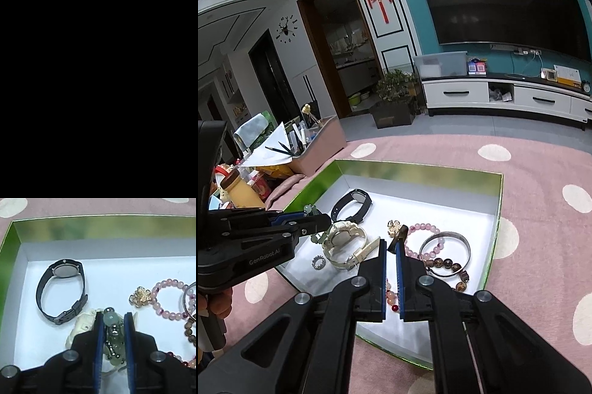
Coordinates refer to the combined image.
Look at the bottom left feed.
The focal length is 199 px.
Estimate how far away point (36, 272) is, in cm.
24.4
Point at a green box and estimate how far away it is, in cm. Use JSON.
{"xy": [1, 269], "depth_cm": 17.3}
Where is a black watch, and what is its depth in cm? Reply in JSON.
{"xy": [61, 295], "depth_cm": 22.7}
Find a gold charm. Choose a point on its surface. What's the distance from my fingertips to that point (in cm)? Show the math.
Where the fingertips would meet: at (112, 319), depth ≈ 13.1 cm
Gold charm: at (140, 296), depth ≈ 21.9 cm
Forward = object depth - fingertip depth = 21.9 - 13.1 = 8.8 cm
Right of the fingertips ≈ 3.1 cm
Down from the fingertips ≈ -0.3 cm
Distance = sqrt(forward^2 + right^2 + down^2) = sqrt(8.8^2 + 3.1^2 + (-0.3)^2) = 9.3 cm
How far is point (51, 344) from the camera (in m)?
0.19
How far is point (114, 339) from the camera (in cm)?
11.6
